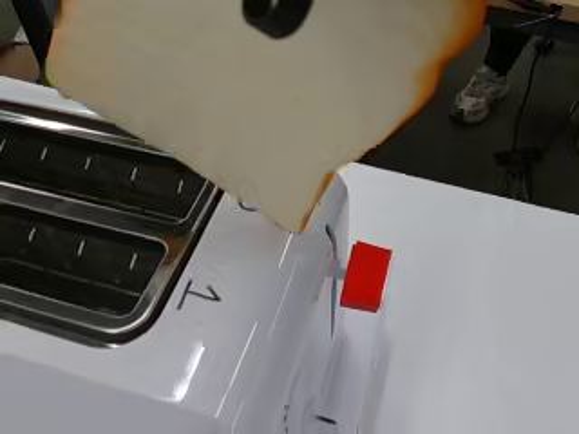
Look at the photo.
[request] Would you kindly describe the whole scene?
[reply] A white toaster with two visible slots and a red lever on its side sits on a white surface. A pale, pointed piece with orange-tinted edges and a dark round spot hangs over it from the top of the view. In the background, someone's shoe and dark-clothed leg can be seen on a dark floor near some cables.
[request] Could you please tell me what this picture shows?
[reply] It shows a white toaster with a red lever on a white surface, with a pale gripper part reaching in from the top.
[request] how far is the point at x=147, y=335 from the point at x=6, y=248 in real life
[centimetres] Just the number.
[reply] 11.0
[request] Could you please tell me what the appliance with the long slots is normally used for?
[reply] It is normally used for toasting bread.
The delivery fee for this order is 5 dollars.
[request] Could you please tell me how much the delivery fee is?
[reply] 5 dollars
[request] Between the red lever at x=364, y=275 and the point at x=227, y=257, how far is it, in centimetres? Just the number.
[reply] 7.6
